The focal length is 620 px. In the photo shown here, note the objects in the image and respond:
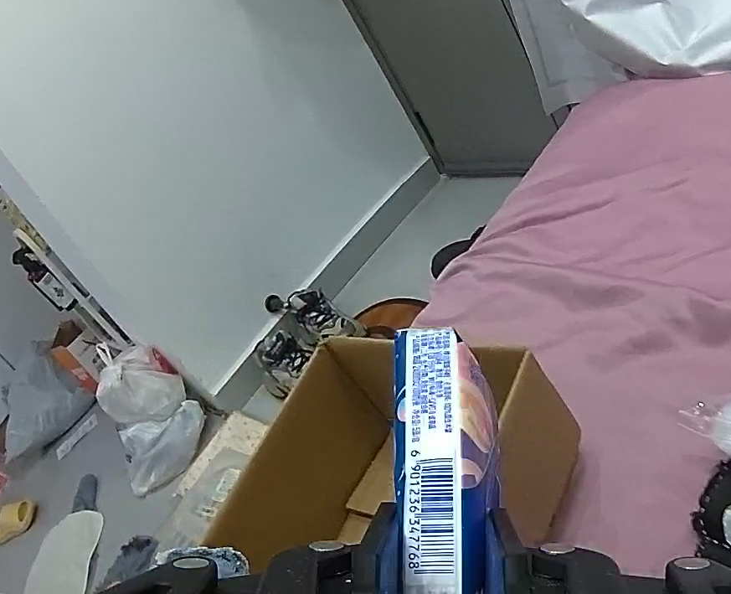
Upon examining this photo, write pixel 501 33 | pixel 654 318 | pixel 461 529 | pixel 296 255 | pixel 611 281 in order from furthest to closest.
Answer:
pixel 296 255, pixel 501 33, pixel 611 281, pixel 654 318, pixel 461 529

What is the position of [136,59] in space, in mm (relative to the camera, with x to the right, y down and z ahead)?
(-502, -520, 1226)

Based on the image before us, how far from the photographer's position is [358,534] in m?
0.39

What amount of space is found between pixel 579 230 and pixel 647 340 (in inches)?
6.08

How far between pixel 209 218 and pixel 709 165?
1.12 m

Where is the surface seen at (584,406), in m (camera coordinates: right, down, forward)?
(0.136, 0.068, 0.370)

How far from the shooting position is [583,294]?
432mm

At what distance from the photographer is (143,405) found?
1327mm

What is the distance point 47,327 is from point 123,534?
1.12 m

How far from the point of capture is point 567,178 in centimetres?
56.9

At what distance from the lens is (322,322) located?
4.431 ft

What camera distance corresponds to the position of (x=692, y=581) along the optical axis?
73 mm

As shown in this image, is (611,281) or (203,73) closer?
(611,281)

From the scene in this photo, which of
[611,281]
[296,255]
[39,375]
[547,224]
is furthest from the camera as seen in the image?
[39,375]

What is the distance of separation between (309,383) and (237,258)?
109.7 centimetres

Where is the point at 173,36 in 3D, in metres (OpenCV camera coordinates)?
(-0.438, -0.585, 1.270)

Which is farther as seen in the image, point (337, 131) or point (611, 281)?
point (337, 131)

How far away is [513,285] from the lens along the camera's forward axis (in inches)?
19.33

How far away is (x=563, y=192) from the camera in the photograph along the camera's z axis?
55.0cm

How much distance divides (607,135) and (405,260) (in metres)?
0.98

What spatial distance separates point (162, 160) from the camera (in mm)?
1301

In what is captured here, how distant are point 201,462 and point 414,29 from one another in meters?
1.16
